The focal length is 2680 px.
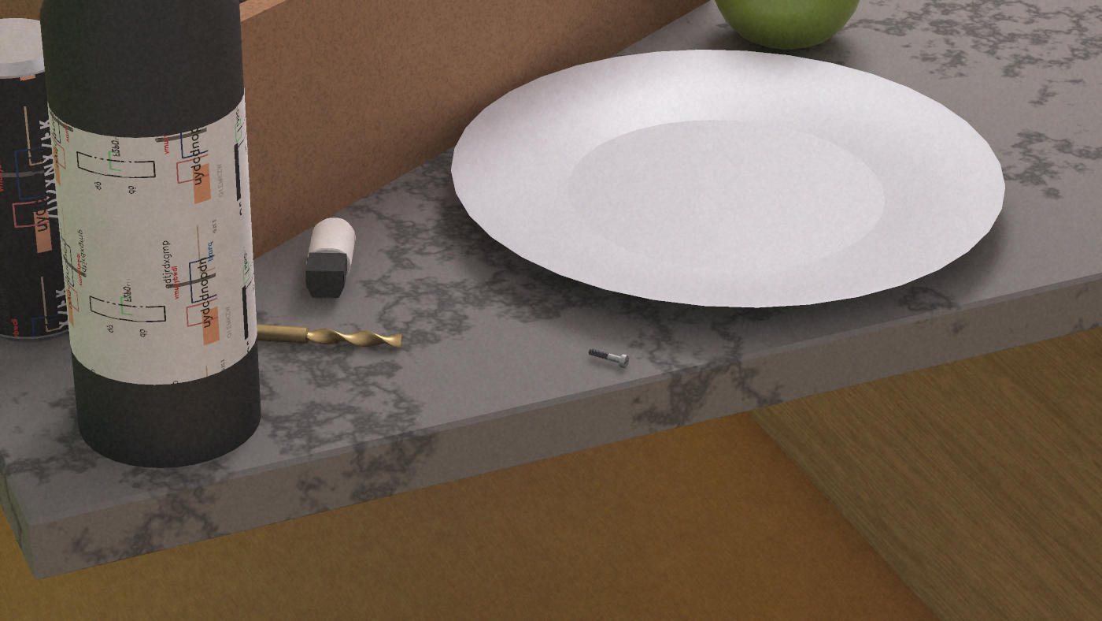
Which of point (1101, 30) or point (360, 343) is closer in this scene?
point (360, 343)

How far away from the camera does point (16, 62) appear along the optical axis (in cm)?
110.4

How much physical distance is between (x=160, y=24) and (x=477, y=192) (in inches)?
11.57

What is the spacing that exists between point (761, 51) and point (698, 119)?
9.8 centimetres

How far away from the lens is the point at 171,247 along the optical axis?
1.037 m

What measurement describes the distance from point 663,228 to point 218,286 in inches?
10.77

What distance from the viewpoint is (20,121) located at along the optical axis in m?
1.113

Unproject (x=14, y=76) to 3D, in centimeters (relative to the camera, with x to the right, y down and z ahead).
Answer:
(-22.1, -9.6, 110.2)

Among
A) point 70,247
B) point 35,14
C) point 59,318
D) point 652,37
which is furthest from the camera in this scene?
point 652,37

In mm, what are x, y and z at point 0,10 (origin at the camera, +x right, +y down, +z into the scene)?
(-261, -142, 1268)

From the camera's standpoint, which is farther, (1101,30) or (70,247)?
(1101,30)

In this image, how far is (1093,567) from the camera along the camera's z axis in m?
2.075

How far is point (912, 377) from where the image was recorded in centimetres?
228.5

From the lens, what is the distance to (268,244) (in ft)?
4.070

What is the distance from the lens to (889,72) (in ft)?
4.641

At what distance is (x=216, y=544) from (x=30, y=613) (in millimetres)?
183

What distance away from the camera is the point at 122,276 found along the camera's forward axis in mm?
1043
